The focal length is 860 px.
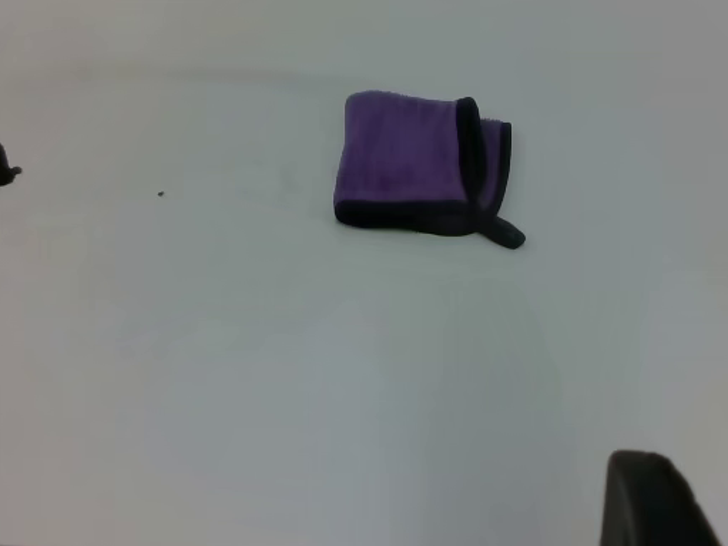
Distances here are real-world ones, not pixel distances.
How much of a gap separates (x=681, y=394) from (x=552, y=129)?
21.9cm

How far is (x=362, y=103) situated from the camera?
617 millimetres

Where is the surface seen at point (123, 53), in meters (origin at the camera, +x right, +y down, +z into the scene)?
(-0.183, -0.168, 0.670)

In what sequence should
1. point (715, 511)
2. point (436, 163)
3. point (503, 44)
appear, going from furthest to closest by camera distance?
point (503, 44) → point (436, 163) → point (715, 511)

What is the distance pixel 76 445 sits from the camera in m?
0.50

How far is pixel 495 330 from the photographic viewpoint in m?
0.54

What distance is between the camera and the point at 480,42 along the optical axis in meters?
0.68

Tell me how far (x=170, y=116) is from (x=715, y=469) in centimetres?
43.2

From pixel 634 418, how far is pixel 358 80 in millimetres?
320

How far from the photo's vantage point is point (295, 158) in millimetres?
615

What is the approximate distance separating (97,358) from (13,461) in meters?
0.07

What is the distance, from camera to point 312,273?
0.56m

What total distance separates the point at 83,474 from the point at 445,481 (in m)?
0.20

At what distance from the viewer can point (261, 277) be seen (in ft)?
1.83

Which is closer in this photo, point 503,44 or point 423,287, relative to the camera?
point 423,287

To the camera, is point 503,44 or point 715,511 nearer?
point 715,511

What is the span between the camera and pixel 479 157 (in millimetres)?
593

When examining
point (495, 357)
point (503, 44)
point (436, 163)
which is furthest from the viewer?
point (503, 44)

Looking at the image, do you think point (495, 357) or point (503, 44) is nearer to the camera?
point (495, 357)

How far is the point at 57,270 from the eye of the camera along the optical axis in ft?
1.84

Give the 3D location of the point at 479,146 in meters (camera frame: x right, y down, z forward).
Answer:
(0.080, -0.088, 0.597)

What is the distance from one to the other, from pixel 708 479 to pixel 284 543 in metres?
0.24

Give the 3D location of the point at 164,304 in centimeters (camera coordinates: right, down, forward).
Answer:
(-12.5, 2.0, 54.8)
